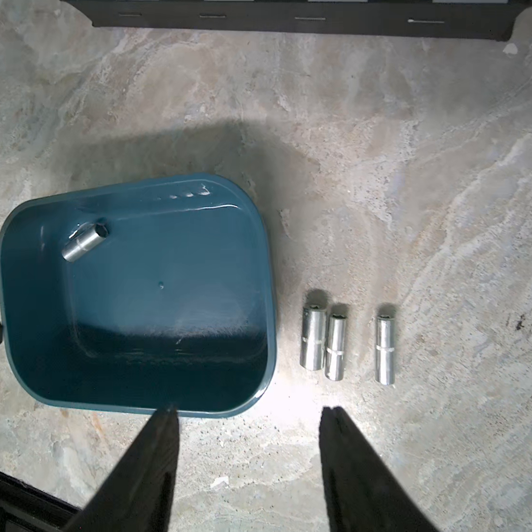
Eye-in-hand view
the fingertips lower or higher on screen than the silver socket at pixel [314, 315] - lower
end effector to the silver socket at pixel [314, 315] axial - 141 millimeters
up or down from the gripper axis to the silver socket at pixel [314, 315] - down
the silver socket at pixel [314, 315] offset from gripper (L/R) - right 54 millimeters
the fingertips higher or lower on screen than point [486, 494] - higher
